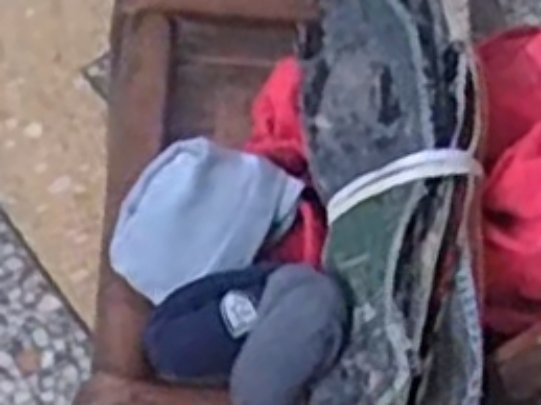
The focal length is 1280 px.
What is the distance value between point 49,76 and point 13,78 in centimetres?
3.4

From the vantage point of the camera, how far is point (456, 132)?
2.138 ft

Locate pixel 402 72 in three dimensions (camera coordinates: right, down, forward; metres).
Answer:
(0.067, -0.067, 0.663)

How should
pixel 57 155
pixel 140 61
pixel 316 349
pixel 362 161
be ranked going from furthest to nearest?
pixel 57 155, pixel 140 61, pixel 362 161, pixel 316 349

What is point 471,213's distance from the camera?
65.7 centimetres

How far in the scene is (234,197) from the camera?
2.319 ft

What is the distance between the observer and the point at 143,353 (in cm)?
67.5

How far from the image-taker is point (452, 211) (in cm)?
64.8

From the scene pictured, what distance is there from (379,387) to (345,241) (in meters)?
0.097

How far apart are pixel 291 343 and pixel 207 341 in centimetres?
5.7

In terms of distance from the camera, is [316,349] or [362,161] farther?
[362,161]

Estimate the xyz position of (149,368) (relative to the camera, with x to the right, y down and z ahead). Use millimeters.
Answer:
(-64, 88, 671)

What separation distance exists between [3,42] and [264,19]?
17.57 inches

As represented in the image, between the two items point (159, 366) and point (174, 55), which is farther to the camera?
point (174, 55)

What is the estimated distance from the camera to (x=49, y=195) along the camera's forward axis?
112.5 cm

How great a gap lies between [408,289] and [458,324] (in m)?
0.031

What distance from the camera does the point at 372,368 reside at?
60.2 cm

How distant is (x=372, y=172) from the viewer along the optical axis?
2.185ft

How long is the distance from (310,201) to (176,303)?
108 mm

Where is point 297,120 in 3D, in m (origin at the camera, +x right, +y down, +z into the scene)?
(0.016, -0.048, 0.741)

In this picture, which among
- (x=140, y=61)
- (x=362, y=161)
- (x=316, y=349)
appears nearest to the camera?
(x=316, y=349)

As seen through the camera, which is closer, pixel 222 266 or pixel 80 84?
pixel 222 266

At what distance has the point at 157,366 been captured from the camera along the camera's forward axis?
0.669 meters
